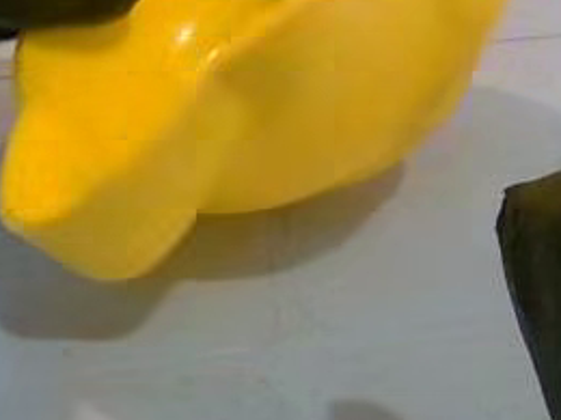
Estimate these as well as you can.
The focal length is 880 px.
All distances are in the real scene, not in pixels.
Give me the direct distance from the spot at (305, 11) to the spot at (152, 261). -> 5.4 centimetres
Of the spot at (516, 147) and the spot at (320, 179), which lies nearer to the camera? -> the spot at (320, 179)
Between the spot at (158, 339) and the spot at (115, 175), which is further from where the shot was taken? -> the spot at (158, 339)
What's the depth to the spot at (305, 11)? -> 13.9 centimetres
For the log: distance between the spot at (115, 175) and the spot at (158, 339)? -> 4.0 centimetres
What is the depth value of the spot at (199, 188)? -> 15.8 centimetres
